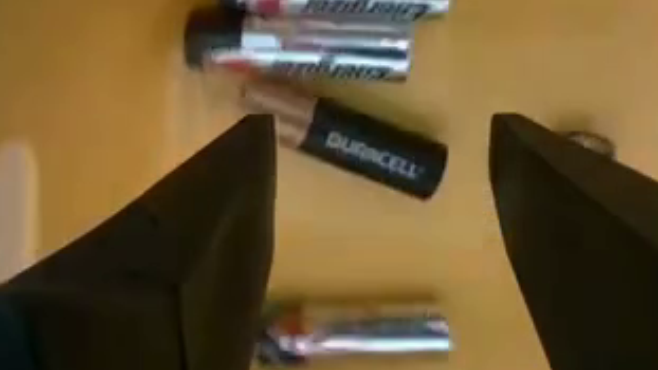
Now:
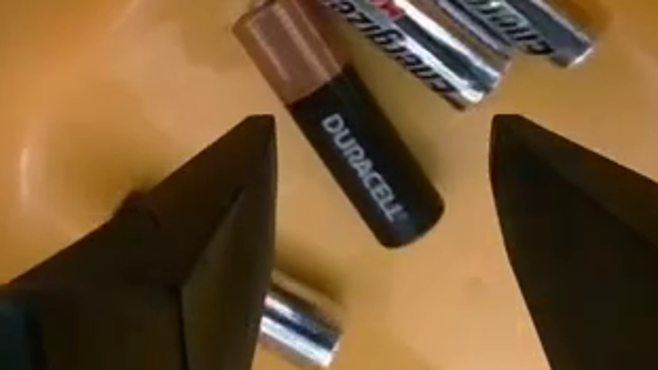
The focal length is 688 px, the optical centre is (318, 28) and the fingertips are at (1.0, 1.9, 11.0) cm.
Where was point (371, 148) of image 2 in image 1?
[369, 139]
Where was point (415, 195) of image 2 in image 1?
[421, 152]
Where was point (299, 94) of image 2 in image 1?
[301, 137]
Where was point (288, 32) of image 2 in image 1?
[270, 105]
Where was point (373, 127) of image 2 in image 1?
[361, 126]
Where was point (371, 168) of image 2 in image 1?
[378, 151]
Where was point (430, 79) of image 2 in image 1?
[369, 74]
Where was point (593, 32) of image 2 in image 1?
out of view
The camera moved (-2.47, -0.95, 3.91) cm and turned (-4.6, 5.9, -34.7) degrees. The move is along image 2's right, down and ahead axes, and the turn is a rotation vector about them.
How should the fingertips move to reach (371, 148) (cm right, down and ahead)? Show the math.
In image 1: (369, 139)
Lens distortion: small
Without the rotation = (369, 139) rotated by (4.6, -5.9, 34.7) degrees = (247, 75)
Parallax in x = 247 - 371 = -124 px
Pixels from centre = 247 - 318 = -71 px
Depth = (focal length × move right - pixels from centre × move ahead) / parallax = (688 × (-2.47) - (-71) × 3.91) / (-124) = (-1699.36 - (-277.61)) / (-124) = -1421.75 / (-124) = 11.5 cm
Right of the camera = (x - centre x) × depth / focal length = (371 - 318) × 11.5 / 688 = 0.9 cm
Down from the camera = (y - centre y) × depth / focal length = (148 - 28) × 11.5 / 688 = 2.0 cm
Offset = (right, down, depth) - fingertips = (0.9, 2.0, 11.5) - (1.0, 1.9, 11.0) = (-0.1, 0.1, 0.5) cm
If I closed now, would that point be between the fingertips? yes
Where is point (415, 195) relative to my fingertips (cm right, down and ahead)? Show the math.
In image 1: (421, 152)
Lens distortion: small
Without the rotation = (421, 152) rotated by (4.6, -5.9, 34.7) degrees = (282, 114)
Parallax in x = 282 - 415 = -133 px
Pixels from centre = 282 - 318 = -36 px
Depth = (focal length × move right - pixels from centre × move ahead) / parallax = (688 × (-2.47) - (-36) × 3.91) / (-133) = (-1699.36 - (-140.76)) / (-133) = -1558.6 / (-133) = 11.7 cm
Right of the camera = (x - centre x) × depth / focal length = (415 - 318) × 11.7 / 688 = 1.6 cm
Down from the camera = (y - centre y) × depth / focal length = (195 - 28) × 11.7 / 688 = 2.8 cm
Offset = (right, down, depth) - fingertips = (1.6, 2.8, 11.7) - (1.0, 1.9, 11.0) = (0.6, 0.9, 0.7) cm
If I closed now, would that point be between the fingertips? maybe
